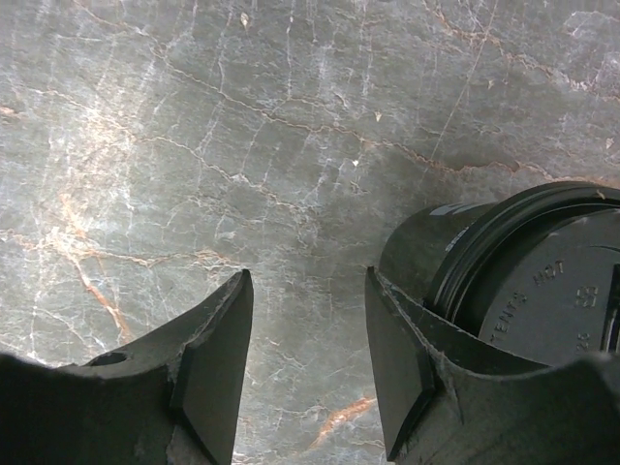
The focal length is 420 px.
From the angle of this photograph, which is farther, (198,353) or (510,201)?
(510,201)

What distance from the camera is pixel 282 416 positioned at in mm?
218

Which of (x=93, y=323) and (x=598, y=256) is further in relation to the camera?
(x=93, y=323)

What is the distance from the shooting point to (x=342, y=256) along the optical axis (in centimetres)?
20.6

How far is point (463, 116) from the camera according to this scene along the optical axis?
20.1 cm

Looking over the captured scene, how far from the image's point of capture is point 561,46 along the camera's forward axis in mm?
200

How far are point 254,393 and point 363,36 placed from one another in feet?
0.59

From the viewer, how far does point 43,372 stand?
4.0cm

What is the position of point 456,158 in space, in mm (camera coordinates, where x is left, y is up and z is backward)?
(-72, 36, -204)

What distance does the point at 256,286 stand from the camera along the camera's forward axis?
20.4 cm

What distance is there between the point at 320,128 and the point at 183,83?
0.208 ft

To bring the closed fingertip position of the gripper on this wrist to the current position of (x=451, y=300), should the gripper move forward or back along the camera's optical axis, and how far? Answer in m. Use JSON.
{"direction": "back", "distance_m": 0.036}

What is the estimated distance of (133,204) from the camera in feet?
0.62

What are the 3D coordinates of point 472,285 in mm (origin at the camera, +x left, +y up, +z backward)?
(-44, -14, -113)

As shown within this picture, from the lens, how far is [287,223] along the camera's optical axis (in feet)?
0.66

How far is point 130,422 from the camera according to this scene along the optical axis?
53mm

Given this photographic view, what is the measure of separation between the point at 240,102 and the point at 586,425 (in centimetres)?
17.9

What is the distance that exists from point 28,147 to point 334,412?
193 millimetres

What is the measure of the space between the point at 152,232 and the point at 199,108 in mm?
60

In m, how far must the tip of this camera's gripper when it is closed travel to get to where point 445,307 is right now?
0.05

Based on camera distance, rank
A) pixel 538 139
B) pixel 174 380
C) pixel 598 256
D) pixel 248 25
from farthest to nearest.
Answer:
pixel 538 139 → pixel 248 25 → pixel 598 256 → pixel 174 380

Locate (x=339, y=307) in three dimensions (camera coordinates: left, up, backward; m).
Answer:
(-0.015, -0.038, -0.211)

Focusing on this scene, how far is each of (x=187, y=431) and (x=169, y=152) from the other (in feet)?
0.47

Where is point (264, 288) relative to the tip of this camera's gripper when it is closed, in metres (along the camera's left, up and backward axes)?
(0.021, -0.010, -0.055)

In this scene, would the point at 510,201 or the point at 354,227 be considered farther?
the point at 354,227

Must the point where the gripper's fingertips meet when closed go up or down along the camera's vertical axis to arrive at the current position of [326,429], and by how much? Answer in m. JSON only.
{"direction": "down", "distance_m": 0.088}

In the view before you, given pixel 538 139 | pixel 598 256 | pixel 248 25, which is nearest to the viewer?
pixel 598 256
